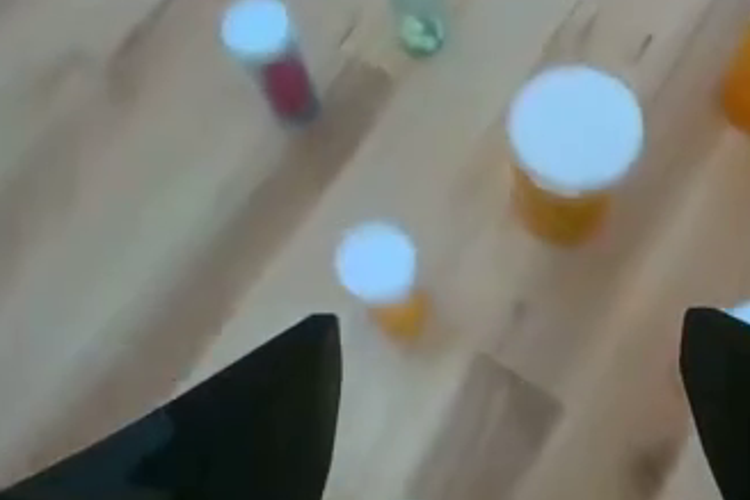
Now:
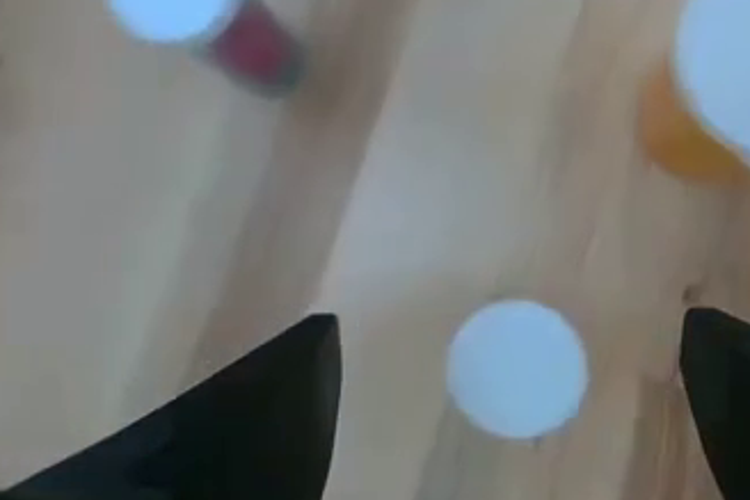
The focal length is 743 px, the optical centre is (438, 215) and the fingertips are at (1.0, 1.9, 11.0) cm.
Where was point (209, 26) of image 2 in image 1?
[268, 52]
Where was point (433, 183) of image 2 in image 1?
[372, 203]
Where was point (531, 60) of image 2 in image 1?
[456, 143]
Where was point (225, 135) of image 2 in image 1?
[251, 147]
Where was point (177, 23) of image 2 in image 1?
[251, 45]
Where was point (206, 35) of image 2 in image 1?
[264, 57]
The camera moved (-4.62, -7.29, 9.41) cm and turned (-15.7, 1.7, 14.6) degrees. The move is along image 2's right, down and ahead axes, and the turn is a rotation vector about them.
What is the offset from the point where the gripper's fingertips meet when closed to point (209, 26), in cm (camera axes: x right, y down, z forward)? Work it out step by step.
Same point in image 1: (268, 52)
Lens distortion: small
Corrected for the turn = (268, 52) rotated by (15.7, -1.7, -14.6) degrees = (160, -122)
Disparity in y = -122 - 26 = -148 px
Pixels from centre = -122 - 215 = -337 px
Depth = (focal length * move down - pixels from centre * move ahead) / disparity = (743 * (-7.29) - (-337) * 9.41) / (-148) = (-5416.47 - (-3171.17)) / (-148) = -2245.3 / (-148) = 15.2 cm
Right of the camera = (x - centre x) * depth / focal length = (209 - 438) * 15.2 / 743 = -4.7 cm
Down from the camera = (y - centre y) * depth / focal length = (26 - 215) * 15.2 / 743 = -3.9 cm
From the fingertips = (right, down, depth) - fingertips = (-4.7, -3.9, 15.2) - (1.0, 1.9, 11.0) = (-5.7, -5.8, 4.2) cm
Would closing now pinch that exact spot? no
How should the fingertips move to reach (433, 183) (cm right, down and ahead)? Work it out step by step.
Same point in image 1: (372, 203)
Lens distortion: small
Corrected for the turn = (372, 203) rotated by (15.7, -1.7, -14.6) degrees = (319, 16)
Disparity in y = 16 - 183 = -167 px
Pixels from centre = 16 - 215 = -199 px
Depth = (focal length * move down - pixels from centre * move ahead) / disparity = (743 * (-7.29) - (-199) * 9.41) / (-167) = (-5416.47 - (-1872.59)) / (-167) = -3543.88 / (-167) = 21.2 cm
Right of the camera = (x - centre x) * depth / focal length = (433 - 438) * 21.2 / 743 = -0.1 cm
Down from the camera = (y - centre y) * depth / focal length = (183 - 215) * 21.2 / 743 = -0.9 cm
From the fingertips = (right, down, depth) - fingertips = (-0.1, -0.9, 21.2) - (1.0, 1.9, 11.0) = (-1.1, -2.8, 10.2) cm
Would closing now pinch that exact spot? no
